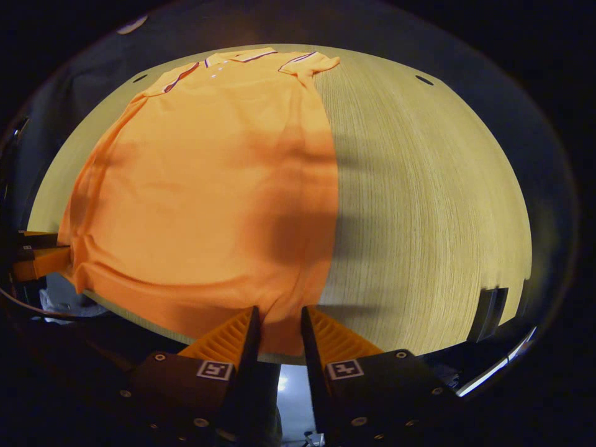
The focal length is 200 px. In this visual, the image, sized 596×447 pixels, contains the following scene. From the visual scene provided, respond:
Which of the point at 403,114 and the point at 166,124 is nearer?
the point at 166,124

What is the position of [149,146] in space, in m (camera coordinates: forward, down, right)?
(0.167, -0.103, -0.167)

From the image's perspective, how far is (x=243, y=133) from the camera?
0.585ft

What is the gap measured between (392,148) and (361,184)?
7.5 cm

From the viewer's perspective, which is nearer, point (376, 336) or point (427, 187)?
point (376, 336)

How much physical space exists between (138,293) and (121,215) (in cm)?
9.0

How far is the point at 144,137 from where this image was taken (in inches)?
6.72

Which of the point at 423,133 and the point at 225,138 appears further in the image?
the point at 423,133

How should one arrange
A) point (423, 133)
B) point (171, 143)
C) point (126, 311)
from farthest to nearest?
point (423, 133)
point (171, 143)
point (126, 311)

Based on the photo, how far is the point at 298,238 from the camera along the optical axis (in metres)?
0.149

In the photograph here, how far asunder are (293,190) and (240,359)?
13.9 centimetres

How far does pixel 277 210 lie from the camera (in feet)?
0.506

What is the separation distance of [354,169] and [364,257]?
0.297 ft

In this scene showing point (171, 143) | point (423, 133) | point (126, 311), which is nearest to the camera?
point (126, 311)

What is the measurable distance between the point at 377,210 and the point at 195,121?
0.724 feet

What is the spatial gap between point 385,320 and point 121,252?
24.4 centimetres

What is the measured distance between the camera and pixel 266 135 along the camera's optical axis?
0.587 feet

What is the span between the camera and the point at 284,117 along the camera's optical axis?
0.190m

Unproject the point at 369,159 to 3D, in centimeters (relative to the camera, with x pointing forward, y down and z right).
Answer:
(18.1, -7.2, 7.2)

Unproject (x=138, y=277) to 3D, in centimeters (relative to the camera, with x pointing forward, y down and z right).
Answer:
(12.7, 5.4, -13.8)

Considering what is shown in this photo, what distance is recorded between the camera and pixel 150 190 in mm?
151

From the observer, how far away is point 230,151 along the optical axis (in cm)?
17.0

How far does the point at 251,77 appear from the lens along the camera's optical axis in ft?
0.750
